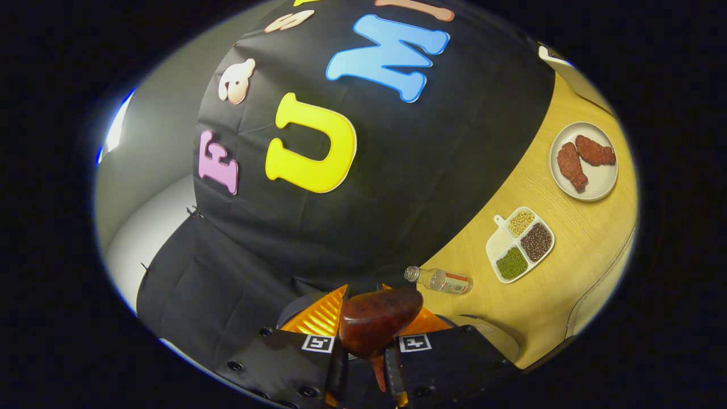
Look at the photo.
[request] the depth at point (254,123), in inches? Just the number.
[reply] 18.9
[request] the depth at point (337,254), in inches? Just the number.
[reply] 27.5
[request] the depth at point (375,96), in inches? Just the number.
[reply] 16.0
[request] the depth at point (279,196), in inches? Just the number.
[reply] 24.2
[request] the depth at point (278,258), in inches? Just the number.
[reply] 29.2
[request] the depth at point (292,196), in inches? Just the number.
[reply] 23.8
